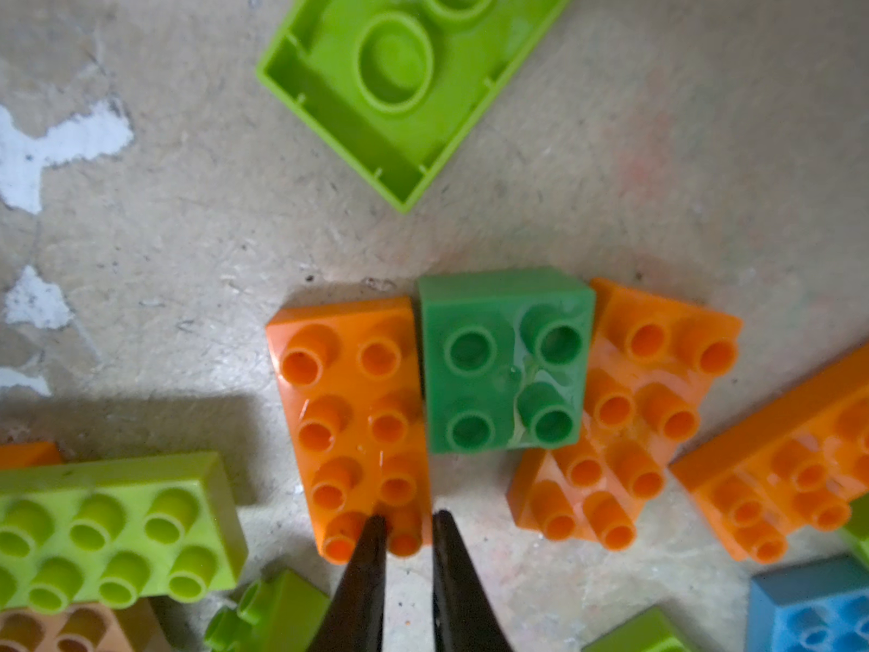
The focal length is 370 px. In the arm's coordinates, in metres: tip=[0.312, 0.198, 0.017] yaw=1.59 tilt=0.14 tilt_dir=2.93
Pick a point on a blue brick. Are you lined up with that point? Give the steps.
Blue brick: pixel (818, 609)
Going straight down, the gripper lands at: (409, 533)
Gap right in the image ≈ 0.125 m
Gap up in the image ≈ -0.034 m
Image right, in the arm's axes = (cos(yaw), sin(yaw)) = (cos(1.59), sin(1.59)) = (-0.019, 1.000)
Image up, in the arm's axes = (-sin(yaw), cos(yaw)) = (-1.000, -0.019)
Move = gap right × image right + gap up × image up = 0.125 × (-0.019, 1.000) + (-0.034) × (-1.000, -0.019) = (0.032, 0.126) m
Goal = tip + move = (0.312, 0.198) + (0.032, 0.126) = (0.344, 0.324) m
Length of the move = √(0.032² + 0.126²) = 0.130 m
Lined up (within 0.02 m)? 0.130 ≥ 0.02, so no
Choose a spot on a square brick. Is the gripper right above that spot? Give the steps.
Square brick: pixel (504, 361)
Going straight down, the gripper lands at: (409, 533)
Gap right in the image ≈ 0.017 m
Gap up in the image ≈ 0.050 m
Image right, in the arm's axes = (cos(yaw), sin(yaw)) = (cos(1.59), sin(1.59)) = (-0.019, 1.000)
Image up, in the arm's axes = (-sin(yaw), cos(yaw)) = (-1.000, -0.019)
Move = gap right × image right + gap up × image up = 0.017 × (-0.019, 1.000) + 0.050 × (-1.000, -0.019) = (-0.050, 0.016) m
Goal = tip + move = (0.312, 0.198) + (-0.050, 0.016) = (0.262, 0.214) m
Length of the move = √((-0.050)² + 0.016²) = 0.052 m
Lined up (within 0.02 m)? 0.052 ≥ 0.02, so no
